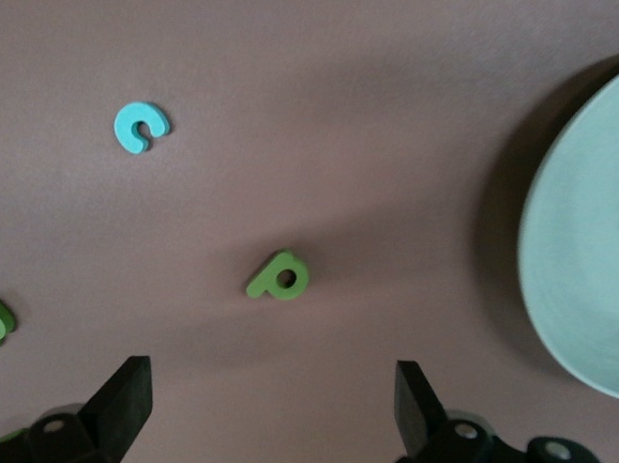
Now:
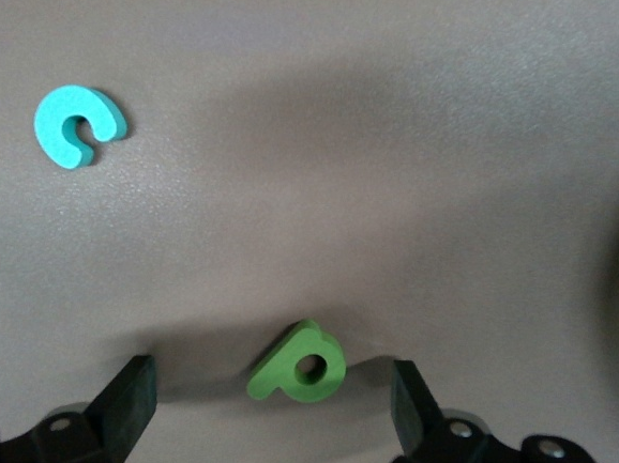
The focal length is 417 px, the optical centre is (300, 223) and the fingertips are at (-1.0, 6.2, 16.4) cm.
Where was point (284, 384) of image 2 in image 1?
[270, 288]
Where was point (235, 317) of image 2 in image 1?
[238, 246]
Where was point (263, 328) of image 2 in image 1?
[256, 254]
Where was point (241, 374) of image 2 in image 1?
[242, 283]
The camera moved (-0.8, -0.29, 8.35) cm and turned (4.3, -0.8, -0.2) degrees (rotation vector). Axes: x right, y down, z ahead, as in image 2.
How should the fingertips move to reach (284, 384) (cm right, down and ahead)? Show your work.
In image 1: (270, 288)
Lens distortion: small
With the camera's turn undone = (270, 288) rotated by (-4.3, 0.8, 0.2) degrees = (275, 320)
Parallax in y = 320 - 384 = -64 px
Pixels from centre = 320 - 223 = 97 px
Depth = (focal length * move down - pixels from centre * move ahead) / parallax = (417 * (-0.29) - 97 * 8.35) / (-64) = (-120.93 - 809.95) / (-64) = -930.88 / (-64) = 14.5 cm
Right of the camera = (x - centre x) * depth / focal length = (284 - 300) * 14.5 / 417 = -0.6 cm
Down from the camera = (y - centre y) * depth / focal length = (384 - 223) * 14.5 / 417 = 5.6 cm
Offset = (right, down, depth) - fingertips = (-0.6, 5.6, 14.5) - (-1.0, 6.2, 16.4) = (0.4, -0.6, -1.9) cm
Is that point where the fingertips would close? yes
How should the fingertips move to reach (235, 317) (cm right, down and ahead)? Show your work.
In image 1: (238, 246)
Lens distortion: small
With the camera's turn undone = (238, 246) rotated by (-4.3, 0.8, 0.2) degrees = (243, 277)
Parallax in y = 277 - 317 = -40 px
Pixels from centre = 277 - 223 = 54 px
Depth = (focal length * move down - pixels from centre * move ahead) / parallax = (417 * (-0.29) - 54 * 8.35) / (-40) = (-120.93 - 450.9) / (-40) = -571.83 / (-40) = 14.3 cm
Right of the camera = (x - centre x) * depth / focal length = (235 - 300) * 14.3 / 417 = -2.2 cm
Down from the camera = (y - centre y) * depth / focal length = (317 - 223) * 14.3 / 417 = 3.2 cm
Offset = (right, down, depth) - fingertips = (-2.2, 3.2, 14.3) - (-1.0, 6.2, 16.4) = (-1.2, -3.0, -2.1) cm
Is that point where the fingertips would close? no
